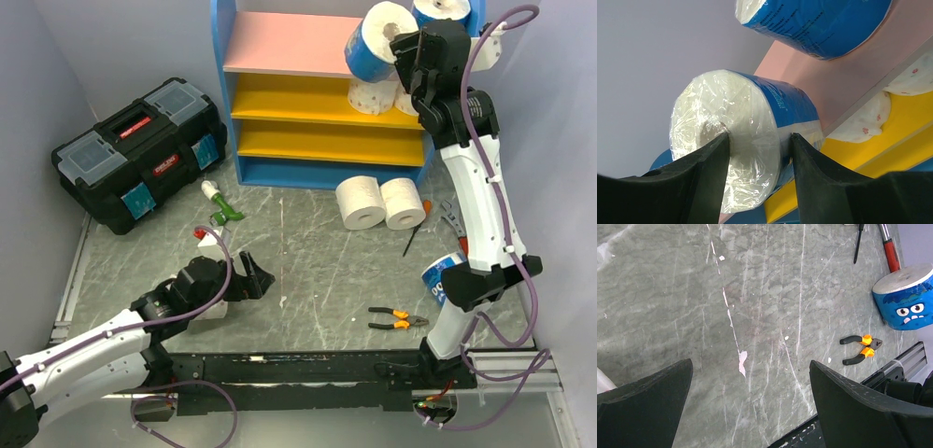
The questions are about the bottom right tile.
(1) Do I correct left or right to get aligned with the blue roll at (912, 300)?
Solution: right
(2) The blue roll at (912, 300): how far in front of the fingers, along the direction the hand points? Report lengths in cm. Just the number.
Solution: 23.6
